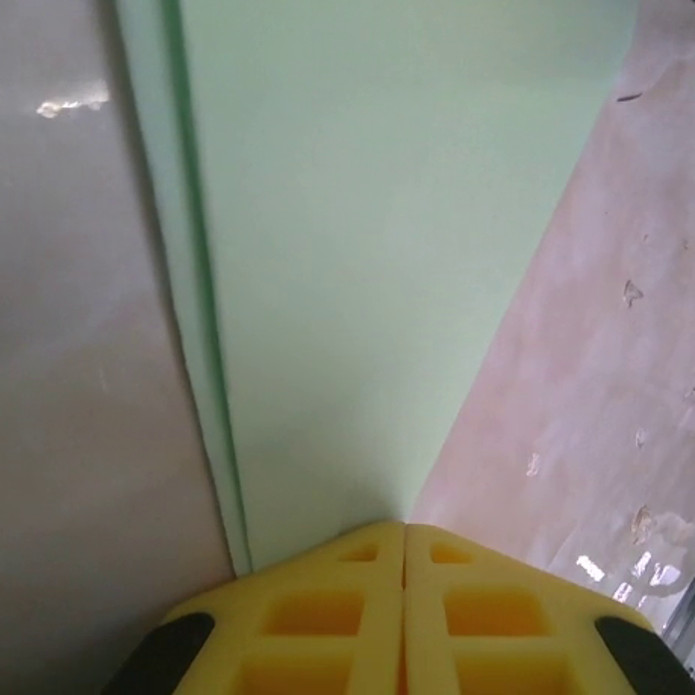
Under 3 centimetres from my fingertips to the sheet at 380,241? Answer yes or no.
no
